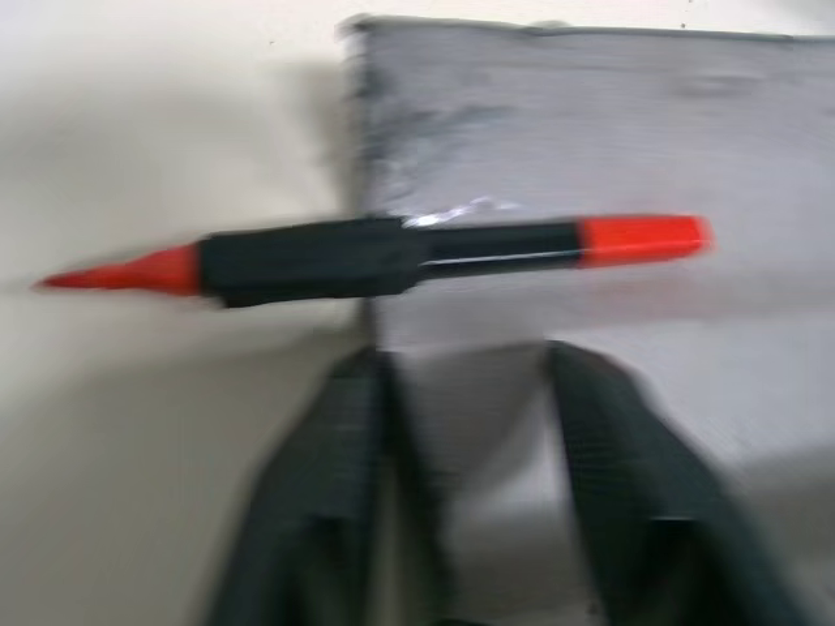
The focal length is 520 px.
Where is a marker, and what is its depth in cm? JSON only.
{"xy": [390, 254], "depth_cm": 10.4}
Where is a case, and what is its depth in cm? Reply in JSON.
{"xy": [587, 145], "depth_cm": 12.3}
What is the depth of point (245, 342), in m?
0.103
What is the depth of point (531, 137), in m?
0.121
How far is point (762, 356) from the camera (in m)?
0.113
